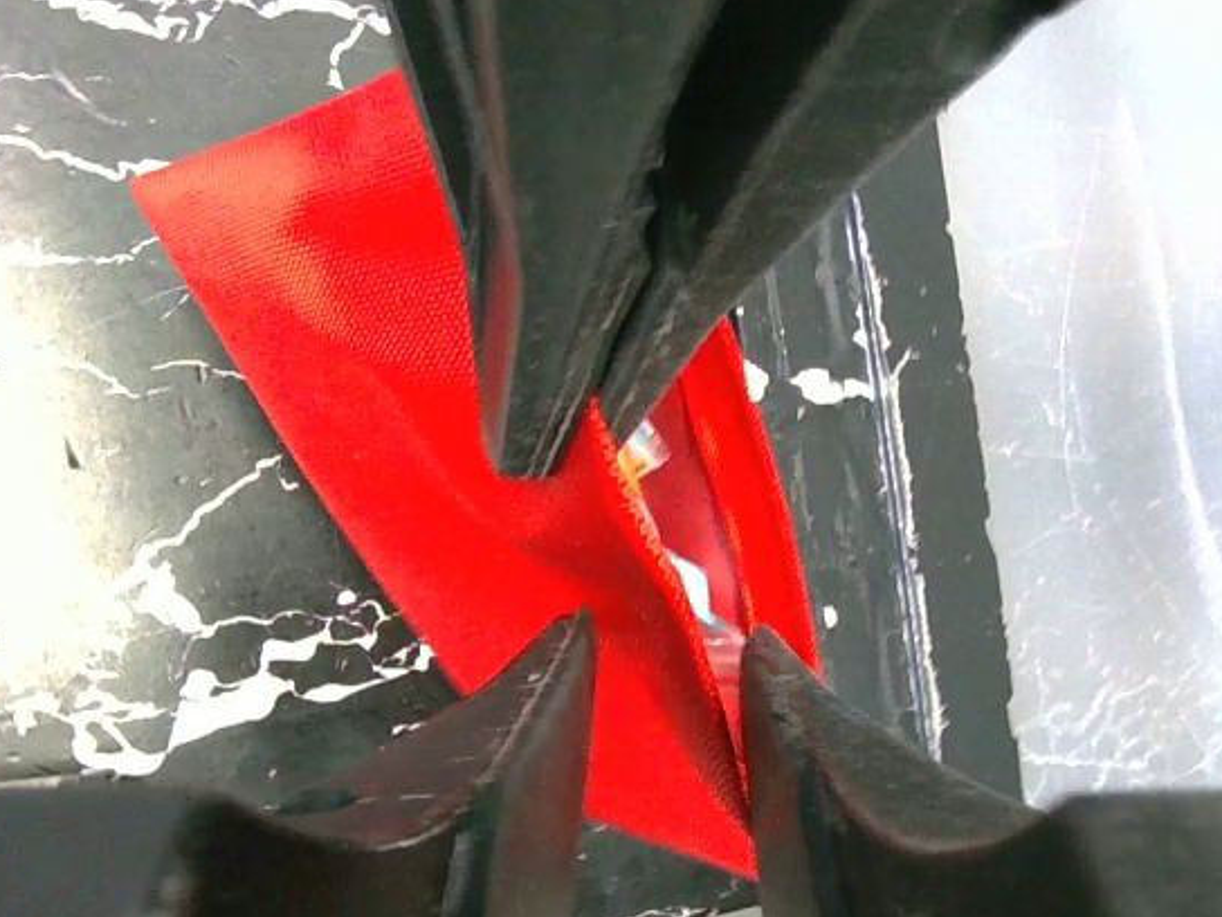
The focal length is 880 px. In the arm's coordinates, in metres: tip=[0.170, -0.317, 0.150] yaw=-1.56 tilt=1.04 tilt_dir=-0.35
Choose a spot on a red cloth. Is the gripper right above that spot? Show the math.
Red cloth: pixel (288, 277)
Spot straight below the gripper: (437, 625)
Offset right in the image: about -0.053 m
Offset up in the image: about 0.074 m
Image right, in the arm's axes = (cos(yaw), sin(yaw)) = (cos(-1.56), sin(-1.56)) = (0.011, -1.000)
Image up, in the arm's axes = (-sin(yaw), cos(yaw)) = (1.000, 0.011)
Move = offset right * image right + offset up * image up = -0.053 * (0.011, -1.000) + 0.074 * (1.000, 0.011) = (0.073, 0.054) m
New position = tip + move = (0.170, -0.317) + (0.073, 0.054) = (0.243, -0.263) m
Distance to move = sqrt(0.073^2 + 0.054^2) = 0.091 m
Lined up (within 0.02 m)? 0.091 >= 0.02, so no
